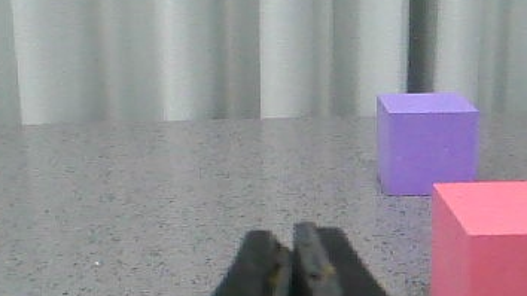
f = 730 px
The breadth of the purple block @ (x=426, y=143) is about 69 millimeters.
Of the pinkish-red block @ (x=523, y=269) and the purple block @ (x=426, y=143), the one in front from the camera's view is the pinkish-red block.
